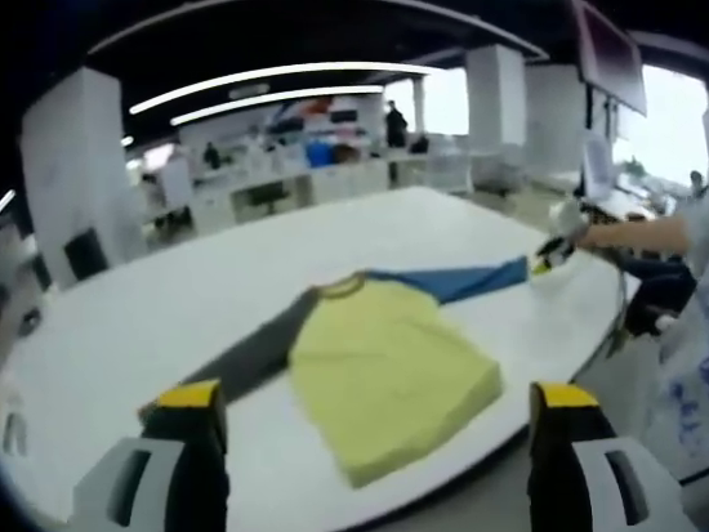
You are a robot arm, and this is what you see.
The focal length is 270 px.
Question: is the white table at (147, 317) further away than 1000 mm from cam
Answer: No.

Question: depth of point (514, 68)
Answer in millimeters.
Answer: 3052

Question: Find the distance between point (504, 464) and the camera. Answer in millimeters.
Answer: 242

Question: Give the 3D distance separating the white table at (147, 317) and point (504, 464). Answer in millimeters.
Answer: 838

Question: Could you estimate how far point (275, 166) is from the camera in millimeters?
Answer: 2420

